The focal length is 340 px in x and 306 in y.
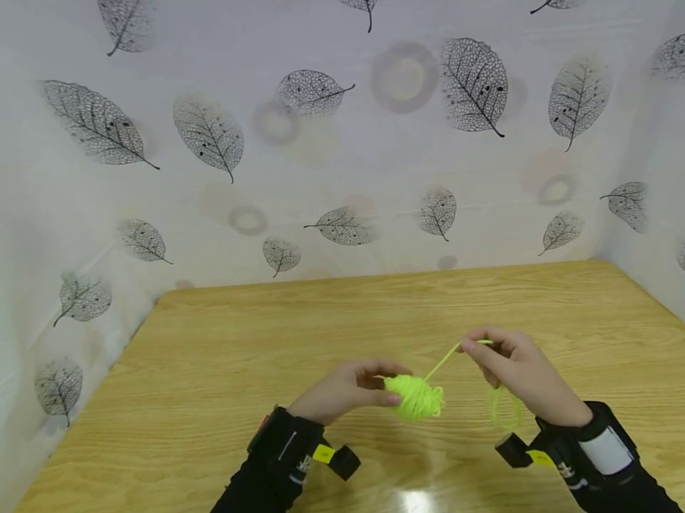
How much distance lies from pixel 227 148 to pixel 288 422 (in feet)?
1.517

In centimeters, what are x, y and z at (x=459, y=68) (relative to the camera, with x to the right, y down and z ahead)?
(17.1, -30.7, 48.8)

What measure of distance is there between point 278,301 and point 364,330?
0.663 ft

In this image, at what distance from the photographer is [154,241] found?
0.687 metres

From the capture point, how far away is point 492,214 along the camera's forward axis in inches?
25.91

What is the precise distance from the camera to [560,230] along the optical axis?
680 mm

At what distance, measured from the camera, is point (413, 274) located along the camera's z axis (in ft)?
2.415

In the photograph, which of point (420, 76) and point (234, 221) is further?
point (234, 221)

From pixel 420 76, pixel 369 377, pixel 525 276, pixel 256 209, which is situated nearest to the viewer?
pixel 369 377

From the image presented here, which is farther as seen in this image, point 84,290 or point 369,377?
point 84,290

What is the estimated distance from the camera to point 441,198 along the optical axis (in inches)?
24.76

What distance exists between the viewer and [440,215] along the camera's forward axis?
0.657 meters

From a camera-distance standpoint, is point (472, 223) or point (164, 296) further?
point (164, 296)

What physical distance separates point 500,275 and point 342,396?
50.1cm

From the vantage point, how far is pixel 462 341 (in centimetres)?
34.3

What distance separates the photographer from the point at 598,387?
47.4 cm

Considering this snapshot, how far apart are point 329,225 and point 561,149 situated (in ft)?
1.438

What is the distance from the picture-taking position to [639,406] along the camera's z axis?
446mm

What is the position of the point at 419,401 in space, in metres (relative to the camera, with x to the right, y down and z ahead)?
(0.082, 0.171, 0.355)

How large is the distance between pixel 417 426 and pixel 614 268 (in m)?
0.573

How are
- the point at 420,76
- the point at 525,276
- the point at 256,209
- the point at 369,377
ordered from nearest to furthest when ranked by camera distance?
1. the point at 369,377
2. the point at 420,76
3. the point at 256,209
4. the point at 525,276

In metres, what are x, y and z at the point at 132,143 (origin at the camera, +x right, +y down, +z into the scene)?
(-0.342, -0.205, 0.562)

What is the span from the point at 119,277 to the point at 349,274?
0.449 m
